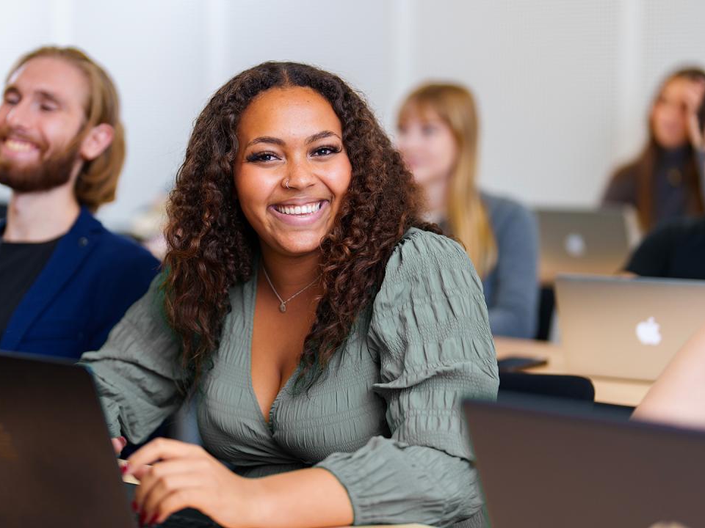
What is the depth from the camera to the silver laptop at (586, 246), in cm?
417.6
